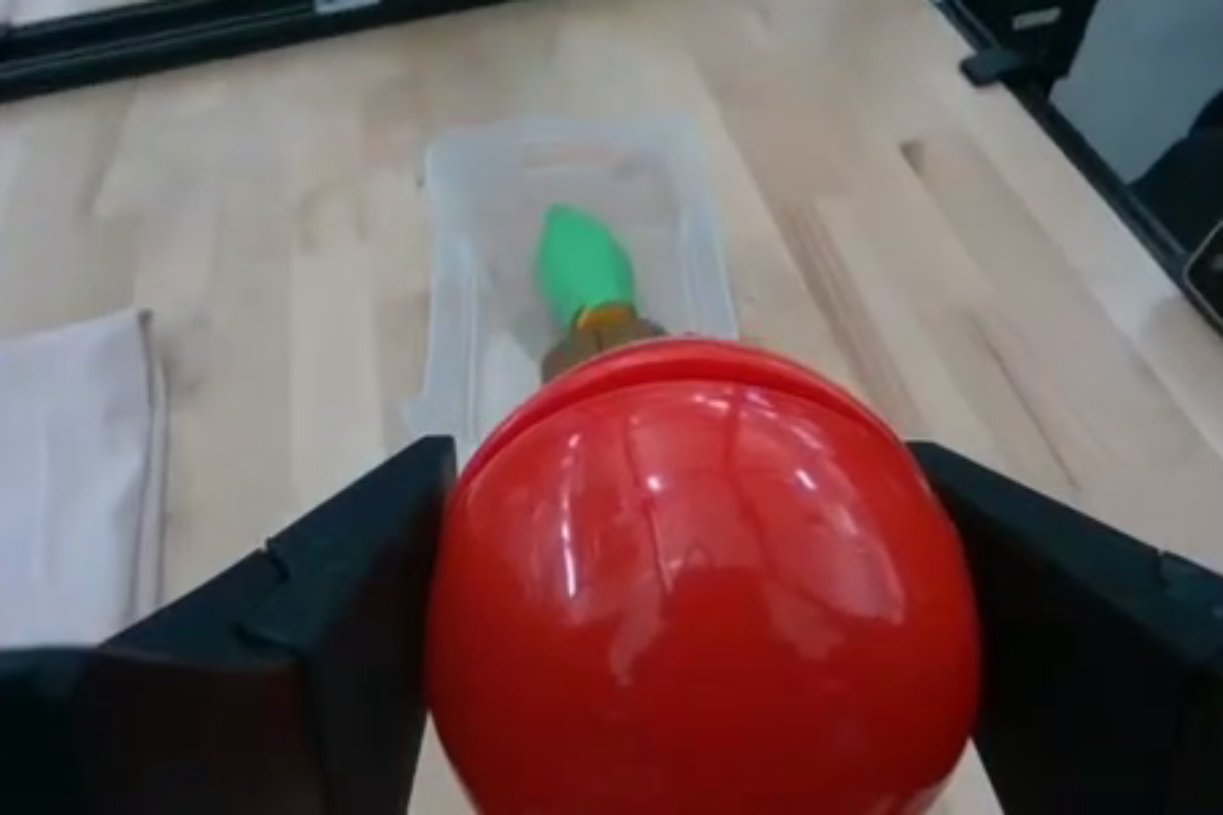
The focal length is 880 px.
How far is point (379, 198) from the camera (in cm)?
55.1
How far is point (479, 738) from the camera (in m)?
0.075
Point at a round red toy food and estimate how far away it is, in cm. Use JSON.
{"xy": [703, 640], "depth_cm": 7.0}
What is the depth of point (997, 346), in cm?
44.8
